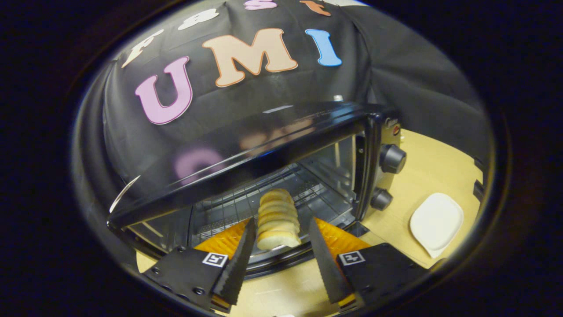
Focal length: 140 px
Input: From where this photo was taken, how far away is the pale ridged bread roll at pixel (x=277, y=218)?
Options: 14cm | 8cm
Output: 14cm
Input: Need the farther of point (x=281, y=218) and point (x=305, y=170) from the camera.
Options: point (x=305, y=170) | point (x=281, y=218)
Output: point (x=305, y=170)
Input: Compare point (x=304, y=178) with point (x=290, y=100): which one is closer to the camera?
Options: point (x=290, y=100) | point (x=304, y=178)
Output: point (x=304, y=178)
